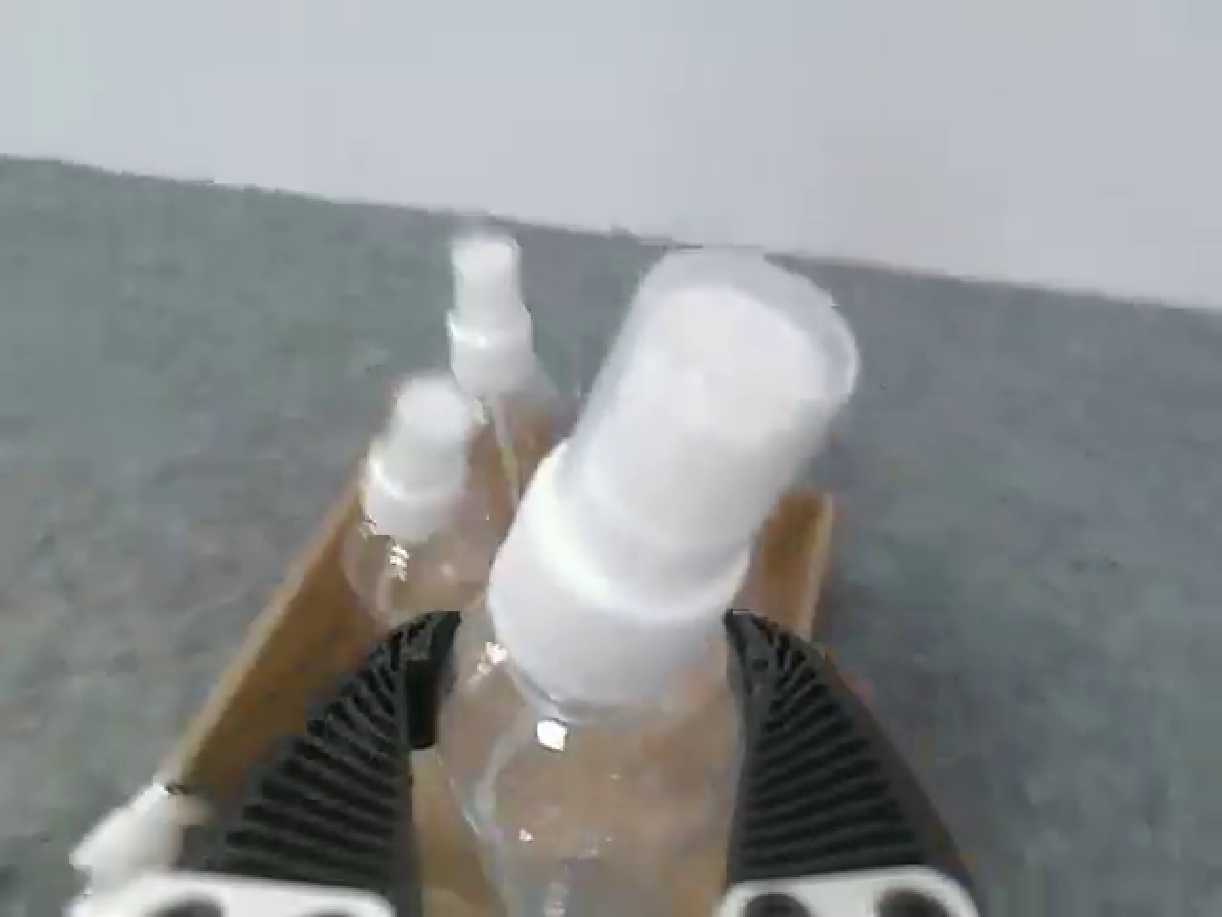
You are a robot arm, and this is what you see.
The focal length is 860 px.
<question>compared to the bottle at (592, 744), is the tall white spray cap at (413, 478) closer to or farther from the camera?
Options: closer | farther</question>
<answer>farther</answer>
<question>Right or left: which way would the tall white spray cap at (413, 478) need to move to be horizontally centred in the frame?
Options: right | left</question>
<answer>right</answer>
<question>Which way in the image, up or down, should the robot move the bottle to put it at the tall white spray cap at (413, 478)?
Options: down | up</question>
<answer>up</answer>
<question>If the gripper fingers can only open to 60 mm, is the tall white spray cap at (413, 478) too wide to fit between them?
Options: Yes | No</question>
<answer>No</answer>
